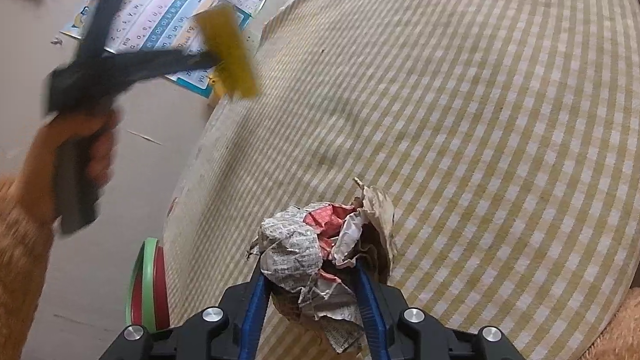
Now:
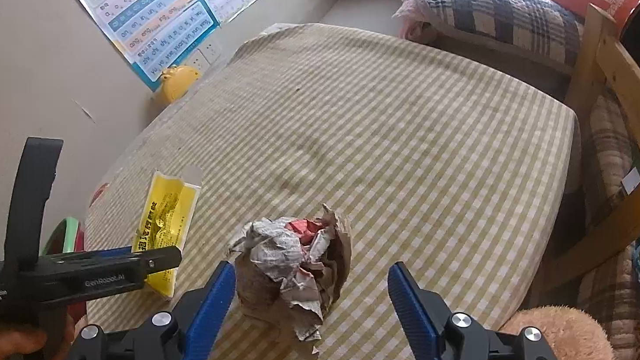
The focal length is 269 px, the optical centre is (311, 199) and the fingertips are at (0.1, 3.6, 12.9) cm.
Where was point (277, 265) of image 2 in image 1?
[291, 274]
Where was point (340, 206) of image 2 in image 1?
[383, 174]
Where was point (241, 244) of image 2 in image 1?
[257, 247]
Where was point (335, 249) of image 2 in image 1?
[374, 234]
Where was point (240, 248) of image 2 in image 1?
[256, 251]
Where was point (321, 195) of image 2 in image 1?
[360, 164]
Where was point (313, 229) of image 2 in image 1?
[342, 215]
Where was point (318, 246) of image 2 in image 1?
[346, 239]
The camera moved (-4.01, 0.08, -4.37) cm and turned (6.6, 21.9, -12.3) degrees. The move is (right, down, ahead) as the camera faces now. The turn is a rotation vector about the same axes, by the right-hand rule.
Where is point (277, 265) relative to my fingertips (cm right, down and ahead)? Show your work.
In image 1: (291, 274)
Lens distortion: small
With the camera's turn undone = (291, 274) rotated by (-6.6, -21.9, 12.3) degrees = (153, 301)
Disparity in x = 153 - 277 = -124 px
Pixels from centre = 153 - 311 = -158 px
Depth = (focal length · move right - pixels from centre · move ahead) / disparity = (269 · (-4.01) - (-158) · (-4.37)) / (-124) = (-1078.69 - 690.46) / (-124) = -1769.15 / (-124) = 14.3 cm
Right of the camera = (x - centre x) · depth / focal length = (277 - 311) · 14.3 / 269 = -1.8 cm
Down from the camera = (y - centre y) · depth / focal length = (265 - 199) · 14.3 / 269 = 3.5 cm
From the fingertips = (right, down, depth) - fingertips = (-1.8, 3.5, 14.3) - (0.1, 3.6, 12.9) = (-1.9, -0.1, 1.4) cm
Between the fingers? maybe
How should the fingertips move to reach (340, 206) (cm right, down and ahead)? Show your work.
In image 1: (383, 174)
Lens distortion: small
With the camera's turn undone = (383, 174) rotated by (-6.6, -21.9, 12.3) degrees = (279, 210)
Disparity in x = 279 - 340 = -61 px
Pixels from centre = 279 - 311 = -32 px
Depth = (focal length · move right - pixels from centre · move ahead) / disparity = (269 · (-4.01) - (-32) · (-4.37)) / (-61) = (-1078.69 - 139.84) / (-61) = -1218.53 / (-61) = 20.0 cm
Right of the camera = (x - centre x) · depth / focal length = (340 - 311) · 20.0 / 269 = 2.2 cm
Down from the camera = (y - centre y) · depth / focal length = (206 - 199) · 20.0 / 269 = 0.5 cm
From the fingertips = (right, down, depth) - fingertips = (2.2, 0.5, 20.0) - (0.1, 3.6, 12.9) = (2.1, -3.1, 7.1) cm
Between the fingers? no
